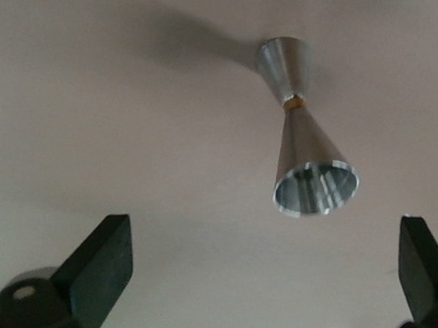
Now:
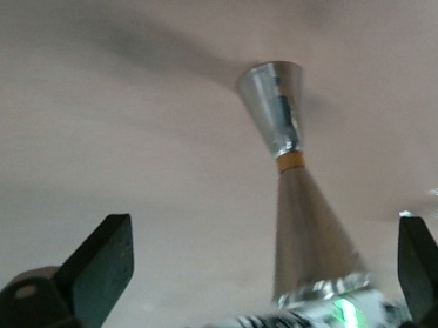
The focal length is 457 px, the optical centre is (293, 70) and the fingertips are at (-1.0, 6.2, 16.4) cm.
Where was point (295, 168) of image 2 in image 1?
[296, 108]
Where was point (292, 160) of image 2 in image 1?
[294, 102]
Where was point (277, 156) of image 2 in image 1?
[284, 104]
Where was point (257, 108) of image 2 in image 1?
[269, 74]
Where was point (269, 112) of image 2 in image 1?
[276, 72]
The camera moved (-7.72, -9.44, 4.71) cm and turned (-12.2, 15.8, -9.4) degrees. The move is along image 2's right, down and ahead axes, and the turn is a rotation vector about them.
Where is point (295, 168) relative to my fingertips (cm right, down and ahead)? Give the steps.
In image 1: (296, 108)
Lens distortion: small
Corrected for the turn = (296, 108) rotated by (12.2, -15.8, 9.4) degrees = (168, -1)
Parallax in y = -1 - 168 = -169 px
Pixels from centre = -1 - 70 = -71 px
Depth = (focal length × move down - pixels from centre × move ahead) / parallax = (457 × (-9.44) - (-71) × 4.71) / (-169) = (-4314.08 - (-334.41)) / (-169) = -3979.67 / (-169) = 23.5 cm
Right of the camera = (x - centre x) × depth / focal length = (295 - 293) × 23.5 / 457 = 0.1 cm
Down from the camera = (y - centre y) × depth / focal length = (168 - 70) × 23.5 / 457 = 5.0 cm
From the fingertips = (right, down, depth) - fingertips = (0.1, 5.0, 23.5) - (-1.0, 6.2, 16.4) = (1.1, -1.2, 7.1) cm
If I closed now, would that point be between the fingertips? no
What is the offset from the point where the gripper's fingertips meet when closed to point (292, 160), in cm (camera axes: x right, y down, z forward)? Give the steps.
In image 1: (294, 102)
Lens distortion: small
Corrected for the turn = (294, 102) rotated by (12.2, -15.8, 9.4) degrees = (167, -8)
Parallax in y = -8 - 160 = -168 px
Pixels from centre = -8 - 70 = -78 px
Depth = (focal length × move down - pixels from centre × move ahead) / parallax = (457 × (-9.44) - (-78) × 4.71) / (-168) = (-4314.08 - (-367.38)) / (-168) = -3946.7 / (-168) = 23.5 cm
Right of the camera = (x - centre x) × depth / focal length = (292 - 293) × 23.5 / 457 = -0.1 cm
Down from the camera = (y - centre y) × depth / focal length = (160 - 70) × 23.5 / 457 = 4.6 cm
From the fingertips = (right, down, depth) - fingertips = (-0.1, 4.6, 23.5) - (-1.0, 6.2, 16.4) = (0.9, -1.6, 7.1) cm
If I closed now, would that point be between the fingertips? no
